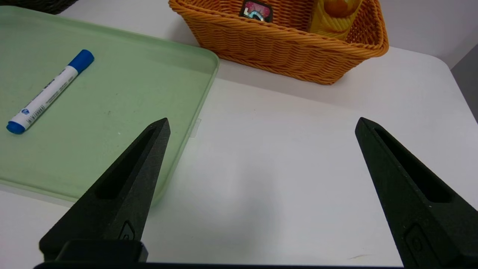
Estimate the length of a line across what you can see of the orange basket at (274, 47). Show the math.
Physical size ≈ 26.1 cm
Edge pixels: (198, 42), (387, 42)
Size in the image = 387 − 198 = 189 px
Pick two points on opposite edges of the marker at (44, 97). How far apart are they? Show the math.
Physical size ≈ 14.3 cm
Edge pixels: (10, 132), (90, 52)
Size in the image = √((90 − 10)² + (132 − 52)²) = 113 px
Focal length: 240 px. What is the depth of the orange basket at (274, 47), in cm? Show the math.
Depth = focal length × physical size ÷ size in the image = 240 × 26.1 ÷ 189 = 33.1 cm
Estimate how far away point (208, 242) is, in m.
0.224
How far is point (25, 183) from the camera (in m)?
0.237
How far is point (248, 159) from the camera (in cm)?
28.3
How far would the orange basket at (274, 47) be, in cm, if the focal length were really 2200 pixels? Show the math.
Depth = focal length × physical size ÷ size in the image = 2200 × 26.1 ÷ 189 = 303.8 cm
